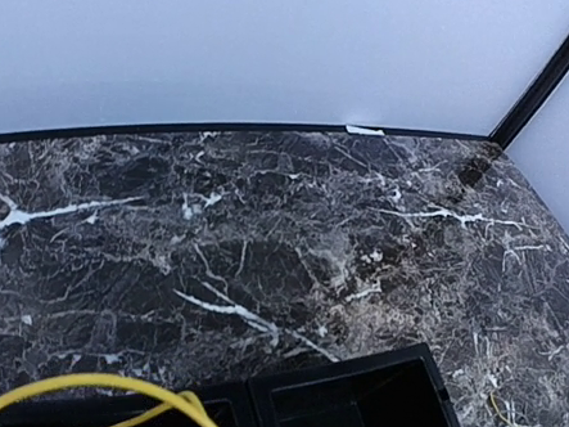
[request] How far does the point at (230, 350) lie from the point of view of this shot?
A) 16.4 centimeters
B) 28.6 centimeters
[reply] B) 28.6 centimeters
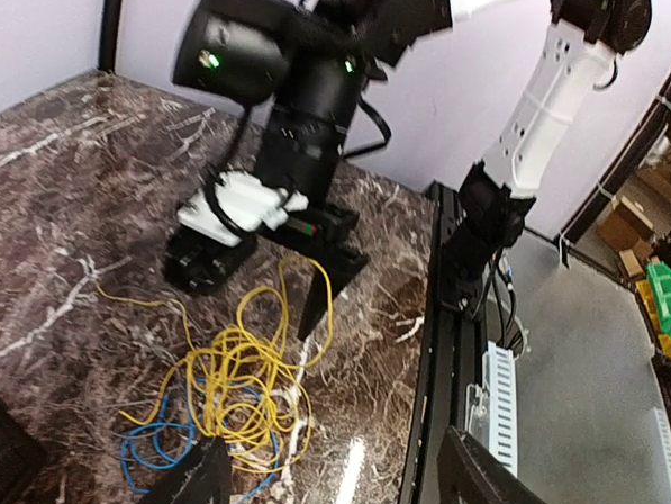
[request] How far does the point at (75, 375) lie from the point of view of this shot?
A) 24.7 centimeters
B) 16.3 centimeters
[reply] A) 24.7 centimeters
